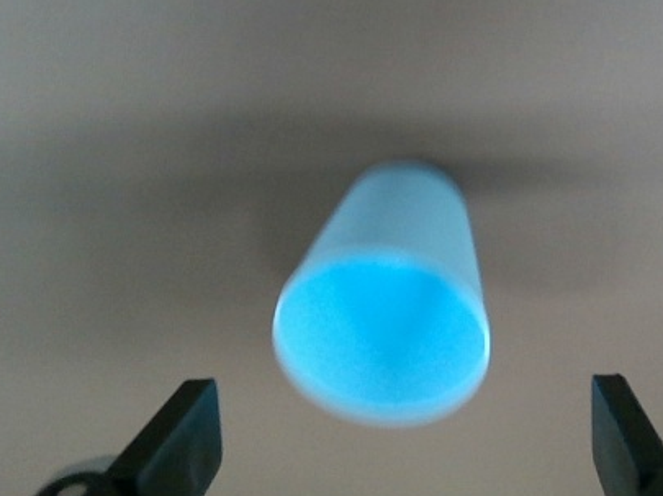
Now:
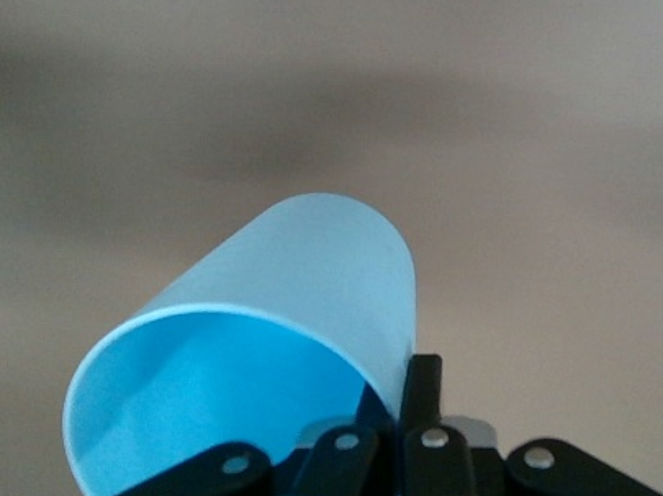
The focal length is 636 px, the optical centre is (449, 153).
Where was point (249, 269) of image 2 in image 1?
moved
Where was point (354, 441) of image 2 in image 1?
on the gripper
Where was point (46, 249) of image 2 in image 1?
out of view
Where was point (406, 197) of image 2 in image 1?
[117, 379]
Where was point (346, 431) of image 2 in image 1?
on the gripper
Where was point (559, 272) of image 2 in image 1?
[288, 421]
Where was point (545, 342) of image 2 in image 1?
[307, 485]
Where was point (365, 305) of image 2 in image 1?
moved
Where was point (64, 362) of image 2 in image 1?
out of view
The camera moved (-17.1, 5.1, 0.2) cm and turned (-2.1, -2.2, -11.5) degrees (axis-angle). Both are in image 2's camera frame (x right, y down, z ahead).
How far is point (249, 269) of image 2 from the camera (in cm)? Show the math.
In image 1: it moved, so can't triangulate
Depth by eye ≈ 14.2 cm
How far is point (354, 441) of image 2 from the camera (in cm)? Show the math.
In image 1: it moves with the camera, so can't triangulate
Depth by eye ≈ 11.6 cm
